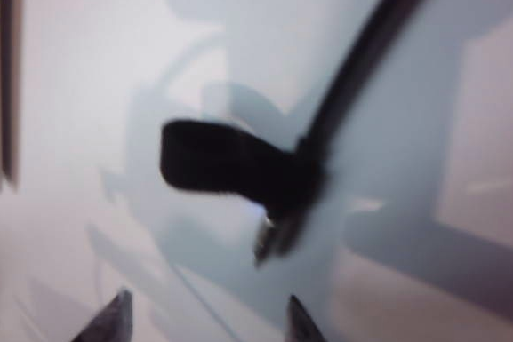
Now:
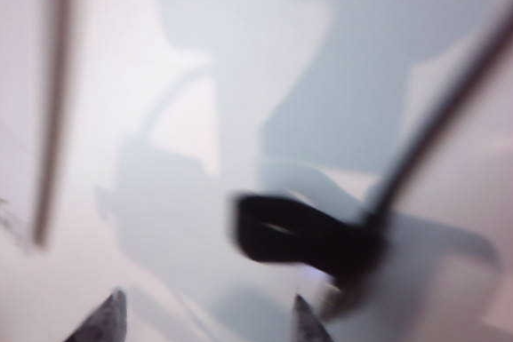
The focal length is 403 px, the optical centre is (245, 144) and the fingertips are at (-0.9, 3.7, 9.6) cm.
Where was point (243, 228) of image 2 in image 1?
[165, 156]
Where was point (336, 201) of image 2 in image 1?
[279, 128]
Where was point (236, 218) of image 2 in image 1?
[161, 145]
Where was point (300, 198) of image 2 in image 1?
[243, 126]
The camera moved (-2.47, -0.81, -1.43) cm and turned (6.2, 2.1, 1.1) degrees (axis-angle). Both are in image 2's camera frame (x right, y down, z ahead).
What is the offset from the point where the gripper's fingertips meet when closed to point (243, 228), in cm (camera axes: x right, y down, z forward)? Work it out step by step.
In image 1: (165, 156)
Lens distortion: small
With the camera's turn undone = (165, 156) rotated by (-6.2, -2.1, -1.1) degrees = (149, 202)
Disparity in x = 149 − 243 = -94 px
Pixels from centre = 149 − 245 = -96 px
Depth = (focal length × move right − pixels from centre × move ahead) / disparity = (403 × (-2.47) − (-96) × (-1.43)) / (-94) = (-995.41 − 137.28) / (-94) = -1132.69 / (-94) = 12.0 cm
Right of the camera = (x − centre x) × depth / focal length = (243 − 245) × 12.0 / 403 = -0.1 cm
Down from the camera = (y − centre y) × depth / focal length = (228 − 144) × 12.0 / 403 = 2.5 cm
Offset = (right, down, depth) − fingertips = (-0.1, 2.5, 12.0) − (-0.9, 3.7, 9.6) = (0.8, -1.2, 2.4) cm
Between the fingers? no
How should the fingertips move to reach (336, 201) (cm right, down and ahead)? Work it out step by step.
In image 1: (279, 128)
Lens distortion: small
With the camera's turn undone = (279, 128) rotated by (-6.2, -2.1, -1.1) degrees = (264, 171)
Disparity in x = 264 − 336 = -72 px
Pixels from centre = 264 − 245 = 19 px
Depth = (focal length × move right − pixels from centre × move ahead) / disparity = (403 × (-2.47) − 19 × (-1.43)) / (-72) = (-995.41 − (-27.17)) / (-72) = -968.24 / (-72) = 13.4 cm
Right of the camera = (x − centre x) × depth / focal length = (336 − 245) × 13.4 / 403 = 3.0 cm
Down from the camera = (y − centre y) × depth / focal length = (201 − 144) × 13.4 / 403 = 1.9 cm
Offset = (right, down, depth) − fingertips = (3.0, 1.9, 13.4) − (-0.9, 3.7, 9.6) = (3.9, -1.8, 3.8) cm
Between the fingers? no
